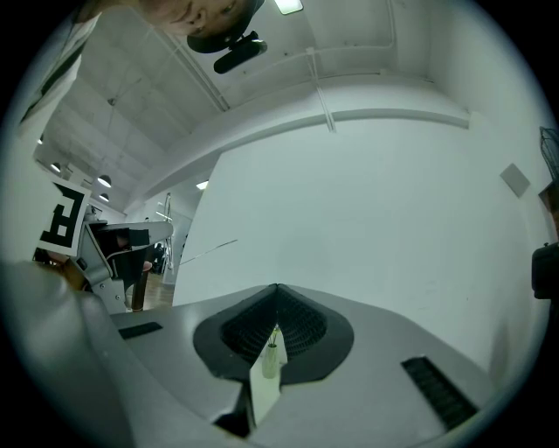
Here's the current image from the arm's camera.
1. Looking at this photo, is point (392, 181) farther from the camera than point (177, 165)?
No.
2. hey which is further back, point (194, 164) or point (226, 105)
Point (226, 105) is further.
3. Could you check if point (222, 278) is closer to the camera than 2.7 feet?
Yes.
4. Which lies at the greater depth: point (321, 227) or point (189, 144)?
Looks like point (189, 144).
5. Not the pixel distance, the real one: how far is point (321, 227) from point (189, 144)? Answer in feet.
About 7.8 feet apart.
